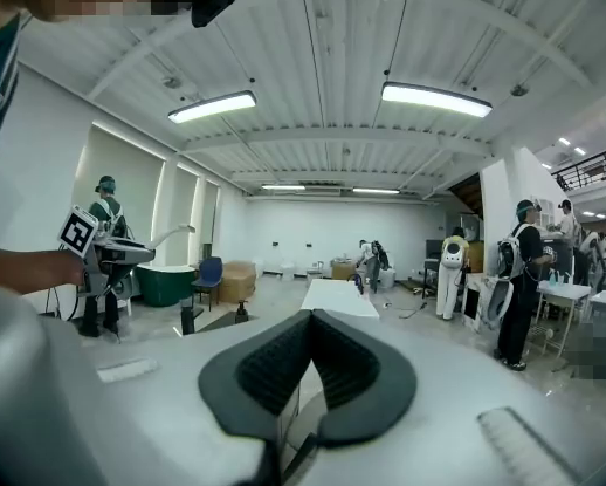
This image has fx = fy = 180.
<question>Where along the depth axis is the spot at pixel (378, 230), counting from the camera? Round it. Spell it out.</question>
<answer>five hundred seven centimetres</answer>
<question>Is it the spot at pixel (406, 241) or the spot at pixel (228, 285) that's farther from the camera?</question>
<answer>the spot at pixel (406, 241)</answer>
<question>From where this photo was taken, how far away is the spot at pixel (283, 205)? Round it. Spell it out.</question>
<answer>five hundred twenty-nine centimetres</answer>
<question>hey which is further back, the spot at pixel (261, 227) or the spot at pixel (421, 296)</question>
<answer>the spot at pixel (261, 227)</answer>
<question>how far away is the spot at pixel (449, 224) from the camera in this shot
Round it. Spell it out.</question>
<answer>four hundred fifty-six centimetres</answer>
